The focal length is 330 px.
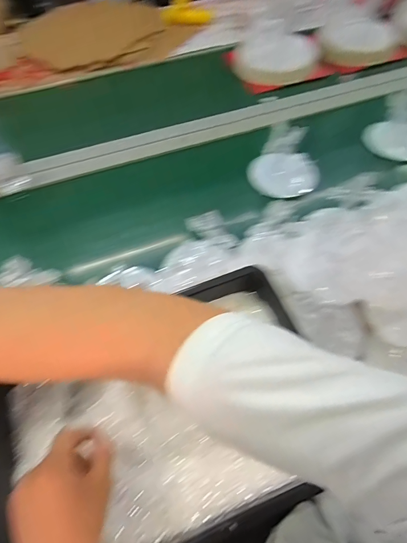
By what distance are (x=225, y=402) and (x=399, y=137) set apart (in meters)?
0.788

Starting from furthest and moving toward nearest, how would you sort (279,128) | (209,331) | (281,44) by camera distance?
(281,44)
(279,128)
(209,331)

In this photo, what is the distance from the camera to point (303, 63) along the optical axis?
96.9cm

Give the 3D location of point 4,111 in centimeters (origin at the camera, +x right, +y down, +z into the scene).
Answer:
(-48.1, -38.7, 79.7)

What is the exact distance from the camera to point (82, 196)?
865 millimetres

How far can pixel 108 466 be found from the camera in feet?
1.098

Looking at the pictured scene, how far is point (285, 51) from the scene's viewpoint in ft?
3.126

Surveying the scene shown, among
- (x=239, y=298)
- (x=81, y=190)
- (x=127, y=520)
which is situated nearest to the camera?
(x=127, y=520)

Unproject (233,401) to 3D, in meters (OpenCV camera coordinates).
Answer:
(0.017, 0.075, 0.189)

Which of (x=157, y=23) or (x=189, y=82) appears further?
(x=189, y=82)

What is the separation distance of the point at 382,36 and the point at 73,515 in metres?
1.275

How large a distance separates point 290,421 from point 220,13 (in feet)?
3.958

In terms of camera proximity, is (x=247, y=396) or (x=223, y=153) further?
(x=223, y=153)

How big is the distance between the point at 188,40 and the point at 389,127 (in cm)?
66.4

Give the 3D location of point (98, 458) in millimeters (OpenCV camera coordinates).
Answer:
(-105, 189, 332)

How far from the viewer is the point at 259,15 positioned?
0.948m

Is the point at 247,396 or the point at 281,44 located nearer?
the point at 247,396

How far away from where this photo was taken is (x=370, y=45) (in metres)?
0.990

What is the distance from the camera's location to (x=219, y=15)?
1.016 m

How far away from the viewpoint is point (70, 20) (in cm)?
91.8

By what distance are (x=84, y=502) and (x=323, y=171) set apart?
2.888ft

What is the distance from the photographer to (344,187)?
0.582 meters

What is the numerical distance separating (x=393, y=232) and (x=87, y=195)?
0.723m
